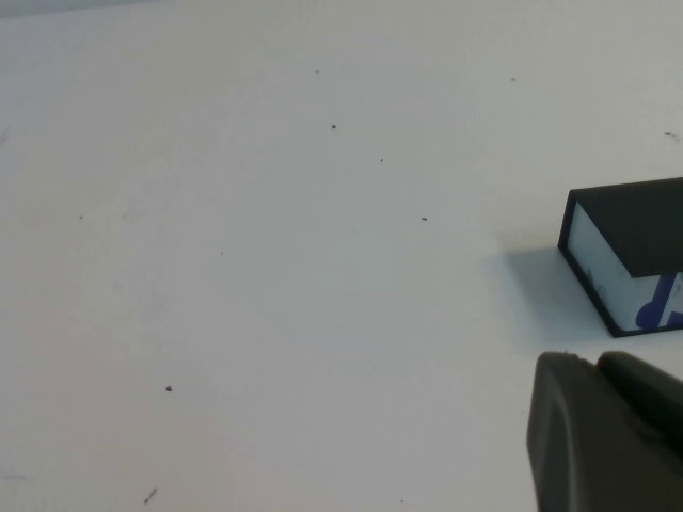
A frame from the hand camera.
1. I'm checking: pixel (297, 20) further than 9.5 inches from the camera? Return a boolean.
True
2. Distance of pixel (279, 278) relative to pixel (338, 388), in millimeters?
About 78 millimeters apart.
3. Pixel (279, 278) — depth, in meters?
0.330 meters or so.
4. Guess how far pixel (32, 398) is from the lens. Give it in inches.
11.2 inches from the camera.
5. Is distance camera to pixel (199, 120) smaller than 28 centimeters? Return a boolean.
False
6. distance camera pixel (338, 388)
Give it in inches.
Roughly 10.8 inches from the viewpoint.
